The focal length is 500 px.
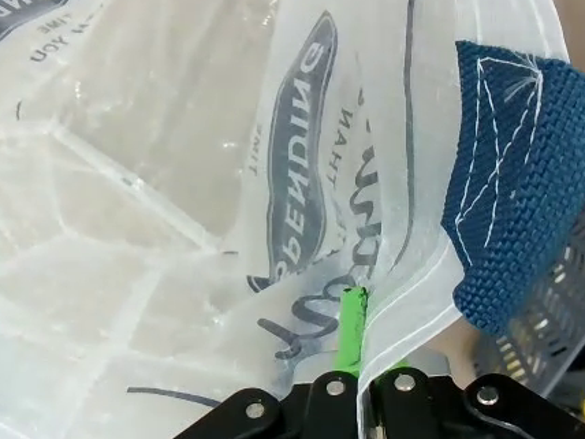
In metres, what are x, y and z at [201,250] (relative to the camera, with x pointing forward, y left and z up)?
(0.360, 0.067, -0.023)

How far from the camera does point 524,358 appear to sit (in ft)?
1.024

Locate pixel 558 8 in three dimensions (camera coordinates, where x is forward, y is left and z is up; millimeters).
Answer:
(313, -200, 160)

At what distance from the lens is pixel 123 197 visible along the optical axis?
356 mm

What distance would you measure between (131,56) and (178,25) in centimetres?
4.1

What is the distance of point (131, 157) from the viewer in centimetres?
35.8

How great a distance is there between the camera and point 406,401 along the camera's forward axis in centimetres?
9.5

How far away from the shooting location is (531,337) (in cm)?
31.6

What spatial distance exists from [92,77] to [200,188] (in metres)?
0.119

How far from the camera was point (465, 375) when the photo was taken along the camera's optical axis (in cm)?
39.8

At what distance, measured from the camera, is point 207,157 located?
35.6cm

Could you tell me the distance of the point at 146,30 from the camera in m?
0.337

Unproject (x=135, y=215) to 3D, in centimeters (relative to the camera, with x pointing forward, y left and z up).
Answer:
(35.7, 11.7, 0.3)

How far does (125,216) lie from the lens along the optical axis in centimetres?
35.4

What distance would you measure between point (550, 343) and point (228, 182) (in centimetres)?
25.1
